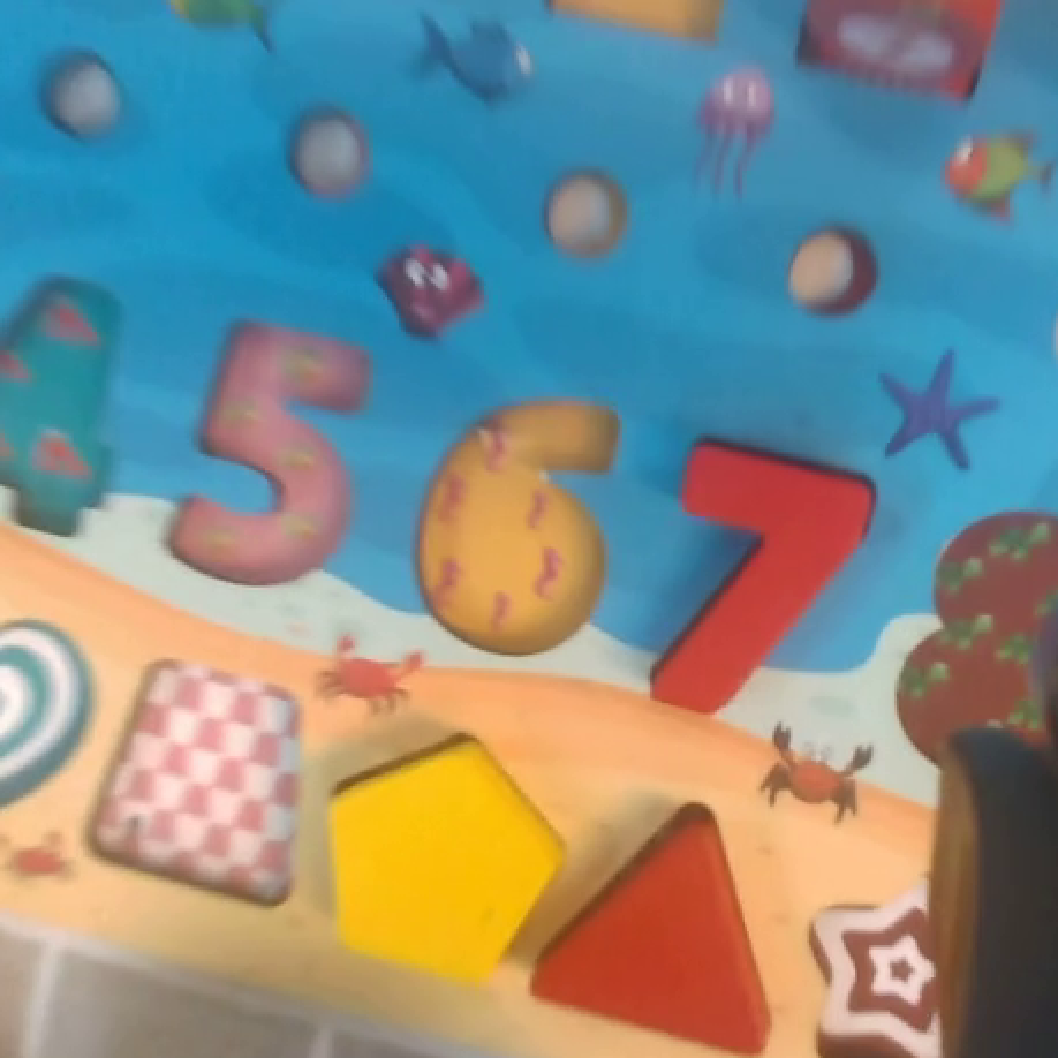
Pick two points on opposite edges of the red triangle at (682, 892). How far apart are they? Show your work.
True span ≈ 3.5 cm
Edge pixels: (644, 1027), (706, 810)
Apparent span = sqrt((706 - 644)^2 + (1027 - 810)^2) = 226 px
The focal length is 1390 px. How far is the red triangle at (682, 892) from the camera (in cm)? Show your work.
Distance from the camera = focal length * true span / apparent span = 1390 * 3.5 / 226 = 21.5 cm
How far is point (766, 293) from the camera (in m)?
0.203
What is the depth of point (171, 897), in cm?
22.6
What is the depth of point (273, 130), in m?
0.210
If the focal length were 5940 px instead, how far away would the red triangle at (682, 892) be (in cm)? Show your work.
Distance from the camera = focal length * true span / apparent span = 5940 * 3.5 / 226 = 92.0 cm
